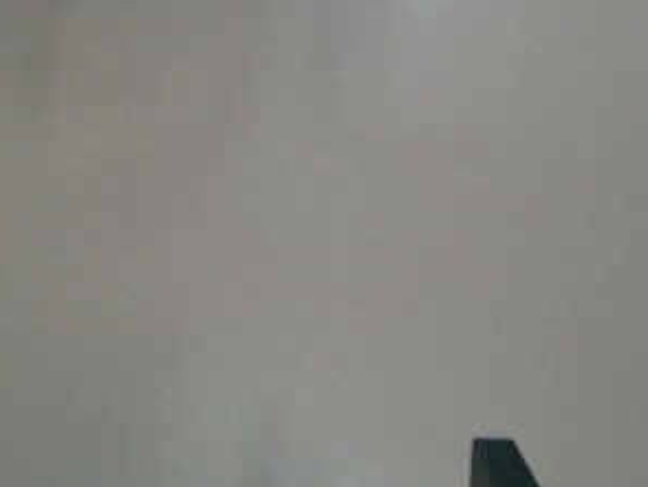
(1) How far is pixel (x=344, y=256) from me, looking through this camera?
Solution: 29.0 cm.
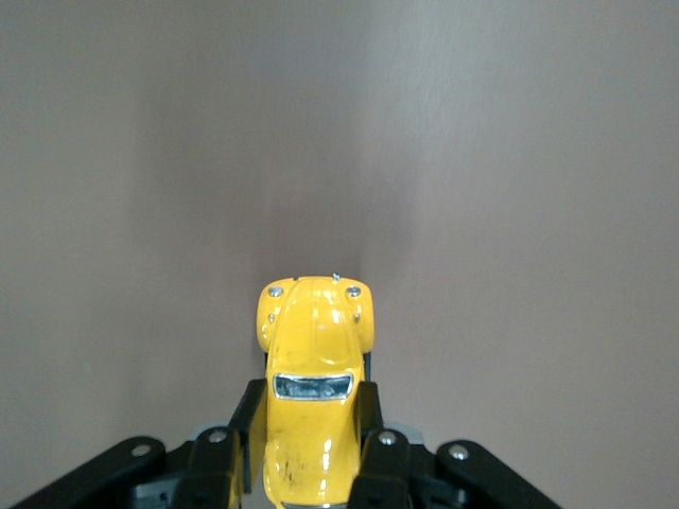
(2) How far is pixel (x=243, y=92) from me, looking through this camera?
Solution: 20.2 cm.
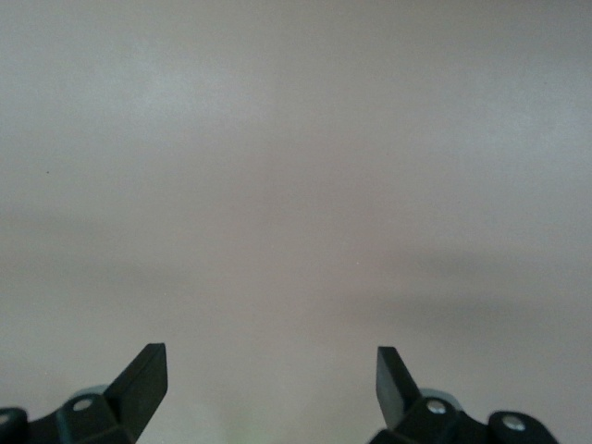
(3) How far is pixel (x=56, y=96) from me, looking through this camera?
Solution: 53.5 cm.
